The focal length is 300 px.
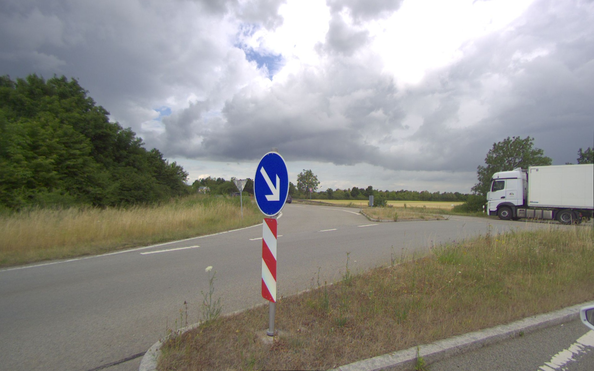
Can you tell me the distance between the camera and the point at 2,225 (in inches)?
373

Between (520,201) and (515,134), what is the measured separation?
15300 millimetres

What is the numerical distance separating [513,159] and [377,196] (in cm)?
1816

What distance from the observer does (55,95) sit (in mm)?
21143

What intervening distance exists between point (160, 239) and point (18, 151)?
47.1 ft

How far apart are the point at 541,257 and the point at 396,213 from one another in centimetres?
1194

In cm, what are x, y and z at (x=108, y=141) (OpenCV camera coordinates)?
(-1592, -369, 2534)

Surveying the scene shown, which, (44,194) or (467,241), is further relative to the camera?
(44,194)

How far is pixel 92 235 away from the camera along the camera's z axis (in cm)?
996

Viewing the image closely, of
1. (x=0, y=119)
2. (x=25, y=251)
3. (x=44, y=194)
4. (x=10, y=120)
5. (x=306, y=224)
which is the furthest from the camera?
(x=10, y=120)

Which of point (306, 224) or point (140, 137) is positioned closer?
point (306, 224)

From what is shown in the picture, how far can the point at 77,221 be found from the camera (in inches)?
415

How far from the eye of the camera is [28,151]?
59.0ft

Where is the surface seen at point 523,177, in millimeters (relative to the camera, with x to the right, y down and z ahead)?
(16919, -746, 22981)

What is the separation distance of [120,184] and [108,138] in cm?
370

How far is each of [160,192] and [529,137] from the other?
39049 millimetres

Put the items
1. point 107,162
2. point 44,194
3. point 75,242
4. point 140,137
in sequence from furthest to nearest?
point 140,137 > point 107,162 > point 44,194 > point 75,242

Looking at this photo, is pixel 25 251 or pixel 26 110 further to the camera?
pixel 26 110

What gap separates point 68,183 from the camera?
1960cm

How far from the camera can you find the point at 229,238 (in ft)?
31.9

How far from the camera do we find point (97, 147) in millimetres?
24694

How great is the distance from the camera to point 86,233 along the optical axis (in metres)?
10.2

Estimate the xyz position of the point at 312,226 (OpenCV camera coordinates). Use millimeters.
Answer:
(577, 1570, 12754)
